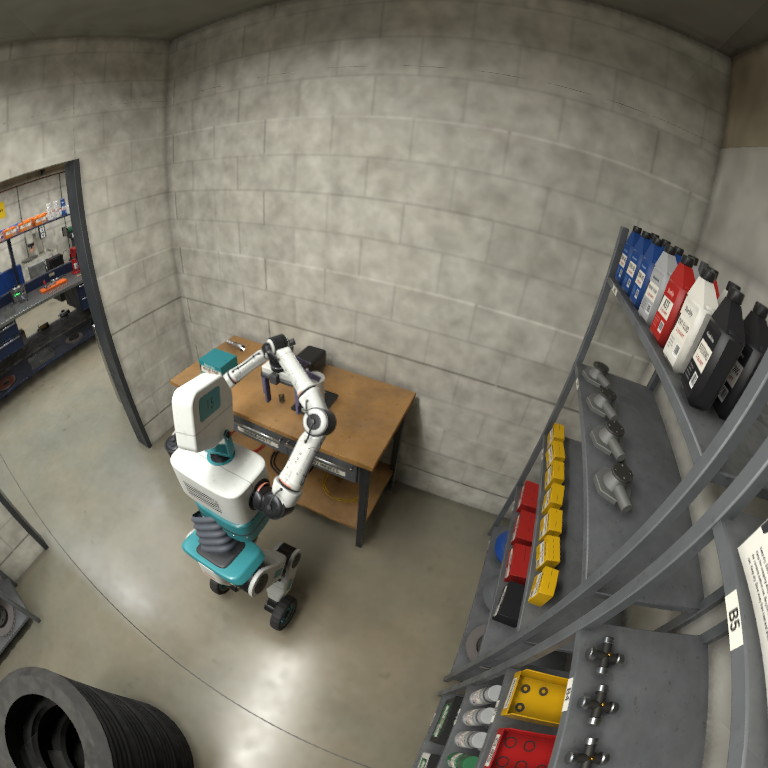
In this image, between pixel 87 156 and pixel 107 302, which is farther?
pixel 107 302

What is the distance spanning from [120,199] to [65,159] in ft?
1.580

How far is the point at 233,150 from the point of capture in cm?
159.9

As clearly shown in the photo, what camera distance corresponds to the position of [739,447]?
0.404 metres

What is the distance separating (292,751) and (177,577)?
3.869 ft

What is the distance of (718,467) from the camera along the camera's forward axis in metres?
0.352

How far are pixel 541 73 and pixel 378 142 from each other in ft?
2.534

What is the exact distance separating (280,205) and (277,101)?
57.5 centimetres

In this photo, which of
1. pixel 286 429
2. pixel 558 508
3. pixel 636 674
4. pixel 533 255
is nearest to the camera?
pixel 636 674

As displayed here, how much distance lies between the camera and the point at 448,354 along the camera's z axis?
1.811m

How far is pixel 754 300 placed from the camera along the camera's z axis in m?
0.647

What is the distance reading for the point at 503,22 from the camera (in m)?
0.862

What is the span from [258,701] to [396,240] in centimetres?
235.3

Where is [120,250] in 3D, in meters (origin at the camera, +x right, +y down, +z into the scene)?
(-1.647, -0.835, 1.735)

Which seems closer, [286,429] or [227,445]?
[227,445]

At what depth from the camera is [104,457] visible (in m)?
2.266

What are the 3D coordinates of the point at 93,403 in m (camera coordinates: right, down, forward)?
(-2.824, 0.190, 2.723)

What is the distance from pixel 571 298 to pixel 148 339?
2628 millimetres

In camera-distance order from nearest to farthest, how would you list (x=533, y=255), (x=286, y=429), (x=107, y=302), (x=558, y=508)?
(x=558, y=508) → (x=533, y=255) → (x=286, y=429) → (x=107, y=302)

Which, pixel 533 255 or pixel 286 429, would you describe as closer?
pixel 533 255

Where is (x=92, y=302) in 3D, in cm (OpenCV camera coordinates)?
(-181.9, -50.9, 170.5)

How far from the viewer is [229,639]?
1.459 meters

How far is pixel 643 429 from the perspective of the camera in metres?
1.057
